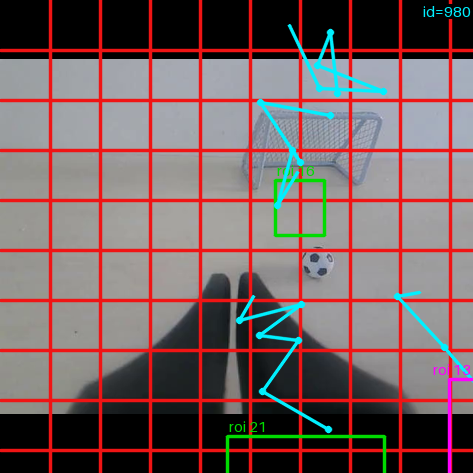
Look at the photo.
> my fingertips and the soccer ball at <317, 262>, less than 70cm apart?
yes
